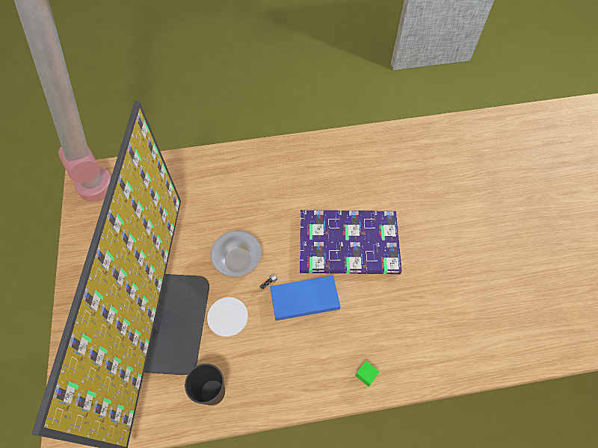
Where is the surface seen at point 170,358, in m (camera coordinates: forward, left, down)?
(0.994, 0.268, 0.281)

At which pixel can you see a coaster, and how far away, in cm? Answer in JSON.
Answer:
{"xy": [227, 316], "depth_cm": 104.3}

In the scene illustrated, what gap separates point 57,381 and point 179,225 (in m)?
0.595

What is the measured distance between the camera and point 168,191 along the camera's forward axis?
100.1 cm

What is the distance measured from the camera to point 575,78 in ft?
7.989

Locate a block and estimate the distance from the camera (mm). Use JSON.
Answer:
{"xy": [367, 373], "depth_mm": 958}

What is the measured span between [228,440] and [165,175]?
1053 millimetres

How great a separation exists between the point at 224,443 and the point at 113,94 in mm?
1739

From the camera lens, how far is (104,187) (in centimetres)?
117.4

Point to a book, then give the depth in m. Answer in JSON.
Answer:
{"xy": [349, 242], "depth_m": 1.115}

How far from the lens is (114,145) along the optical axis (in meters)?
2.233

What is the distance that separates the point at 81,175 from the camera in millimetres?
1102

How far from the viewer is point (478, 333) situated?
102.7 centimetres

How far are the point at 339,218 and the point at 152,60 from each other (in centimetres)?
182.2

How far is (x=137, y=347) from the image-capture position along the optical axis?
0.867 metres

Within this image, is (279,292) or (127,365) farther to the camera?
(279,292)

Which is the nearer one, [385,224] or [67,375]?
[67,375]

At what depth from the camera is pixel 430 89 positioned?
2398 millimetres

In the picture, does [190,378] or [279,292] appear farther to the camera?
[279,292]

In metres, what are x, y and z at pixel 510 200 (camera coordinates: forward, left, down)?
(1.191, -0.530, -0.059)

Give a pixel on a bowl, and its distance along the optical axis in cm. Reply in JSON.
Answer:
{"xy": [235, 254], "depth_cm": 111.7}
